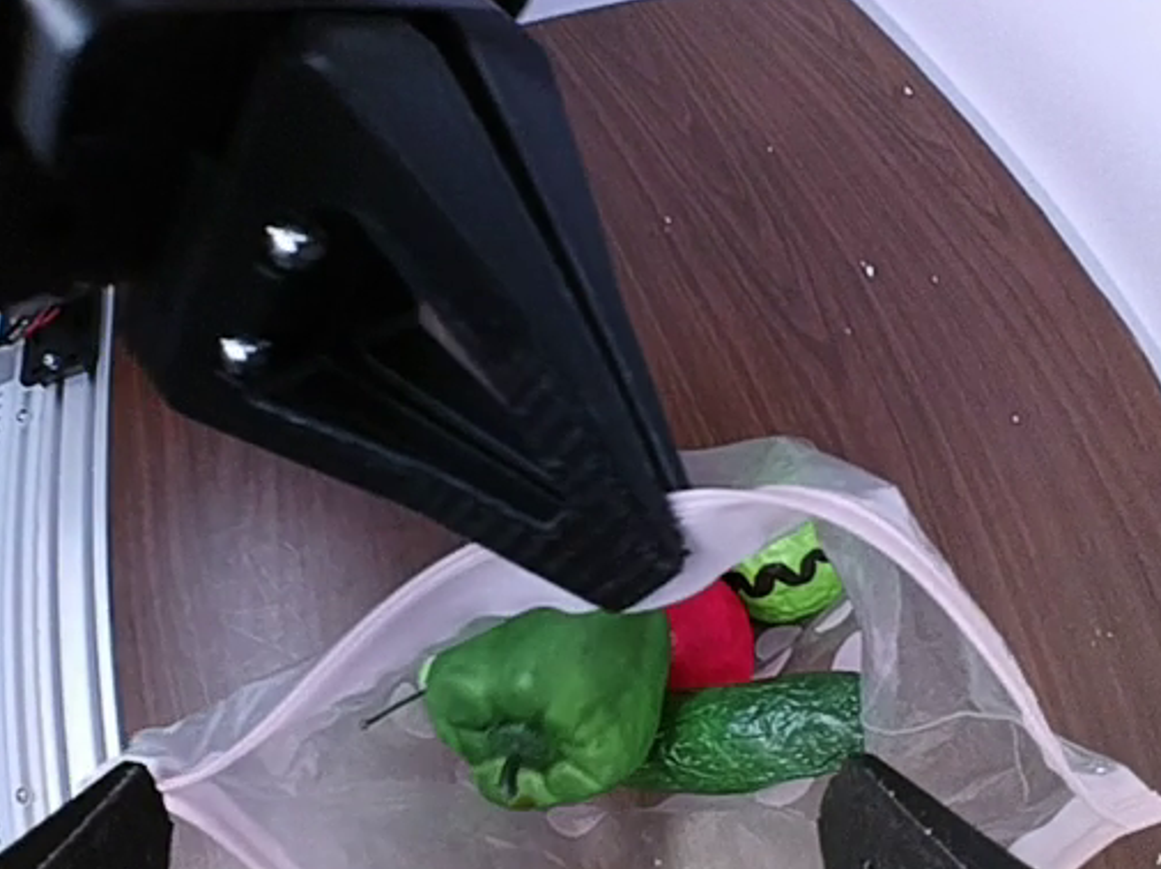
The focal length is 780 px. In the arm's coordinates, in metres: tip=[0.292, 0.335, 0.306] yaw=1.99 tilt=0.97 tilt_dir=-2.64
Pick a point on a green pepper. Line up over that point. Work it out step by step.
Green pepper: pixel (548, 700)
Spot straight below the gripper: (570, 826)
Gap right in the picture ≈ 0.001 m
Gap up in the picture ≈ 0.038 m
Picture right, in the arm's axes = (cos(yaw), sin(yaw)) = (cos(1.99), sin(1.99)) = (-0.407, 0.913)
Picture up, in the arm's axes = (-sin(yaw), cos(yaw)) = (-0.913, -0.407)
Move = gap right × picture right + gap up × picture up = 0.001 × (-0.407, 0.913) + 0.038 × (-0.913, -0.407) = (-0.035, -0.015) m
New position = tip + move = (0.292, 0.335) + (-0.035, -0.015) = (0.257, 0.320) m
Length of the move = √((-0.035)² + (-0.015)²) = 0.038 m
Already lined up (within 0.02 m)? 0.038 ≥ 0.02, so no
